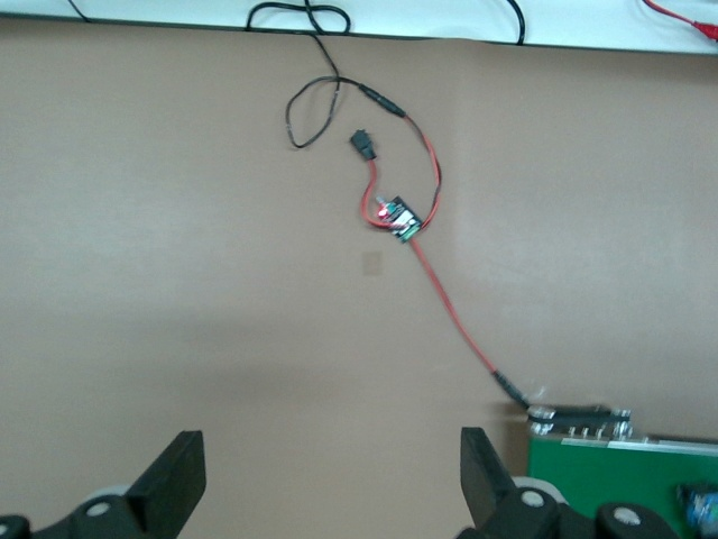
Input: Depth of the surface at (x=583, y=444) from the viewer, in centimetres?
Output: 46.0 centimetres
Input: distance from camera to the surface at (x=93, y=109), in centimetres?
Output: 55.2 centimetres
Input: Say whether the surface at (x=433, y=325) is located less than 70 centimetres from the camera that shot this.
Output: yes
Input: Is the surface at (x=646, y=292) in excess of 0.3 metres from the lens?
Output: yes
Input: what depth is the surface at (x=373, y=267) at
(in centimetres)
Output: 53.8 centimetres
